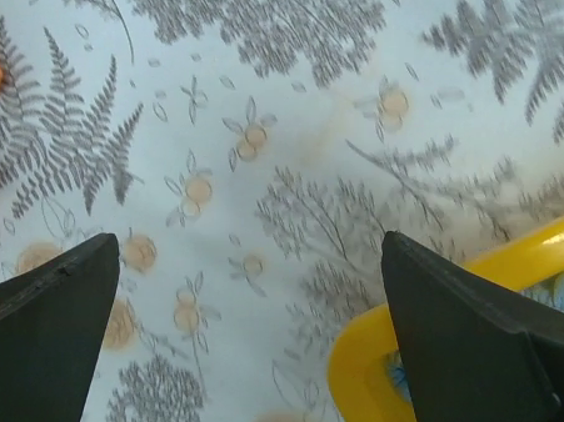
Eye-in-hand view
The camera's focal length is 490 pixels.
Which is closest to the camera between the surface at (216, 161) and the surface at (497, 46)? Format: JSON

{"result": "surface at (497, 46)"}

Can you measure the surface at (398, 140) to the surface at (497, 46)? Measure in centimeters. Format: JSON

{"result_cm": 5.2}

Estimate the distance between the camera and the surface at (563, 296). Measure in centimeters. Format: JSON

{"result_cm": 17.8}

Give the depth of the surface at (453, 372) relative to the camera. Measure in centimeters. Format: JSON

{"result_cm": 10.1}

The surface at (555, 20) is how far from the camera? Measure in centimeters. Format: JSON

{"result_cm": 18.8}

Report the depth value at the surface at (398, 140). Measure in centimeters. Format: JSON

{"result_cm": 20.5}

